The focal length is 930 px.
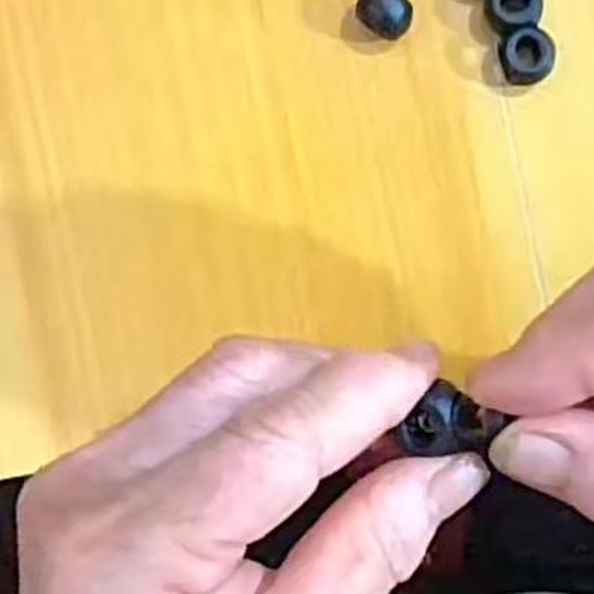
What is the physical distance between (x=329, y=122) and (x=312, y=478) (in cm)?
15.8

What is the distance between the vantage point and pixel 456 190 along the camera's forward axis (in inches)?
11.68

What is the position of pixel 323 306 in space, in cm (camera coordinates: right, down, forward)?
(0.9, 0.3, 30.3)

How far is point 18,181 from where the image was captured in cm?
31.9

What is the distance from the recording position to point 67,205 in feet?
1.040

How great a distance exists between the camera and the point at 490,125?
0.295 metres

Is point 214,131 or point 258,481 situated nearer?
point 258,481

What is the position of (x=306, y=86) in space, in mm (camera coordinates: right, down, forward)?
(3, -69, 305)

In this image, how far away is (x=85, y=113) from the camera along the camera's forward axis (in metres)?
0.316

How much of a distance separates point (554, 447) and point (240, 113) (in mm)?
170

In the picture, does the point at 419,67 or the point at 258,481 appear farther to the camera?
the point at 419,67

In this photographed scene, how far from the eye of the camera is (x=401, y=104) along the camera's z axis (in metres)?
0.301

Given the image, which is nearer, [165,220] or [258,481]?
[258,481]

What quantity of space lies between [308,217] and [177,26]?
0.252 feet

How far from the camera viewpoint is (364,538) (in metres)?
0.186

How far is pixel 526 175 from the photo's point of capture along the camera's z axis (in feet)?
0.965

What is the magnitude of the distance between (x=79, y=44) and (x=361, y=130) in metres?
0.099

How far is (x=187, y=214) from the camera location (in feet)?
1.023

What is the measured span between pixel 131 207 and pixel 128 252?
15 mm

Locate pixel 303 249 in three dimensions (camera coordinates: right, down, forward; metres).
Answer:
(0.002, -0.016, 0.305)

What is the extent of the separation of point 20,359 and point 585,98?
203mm
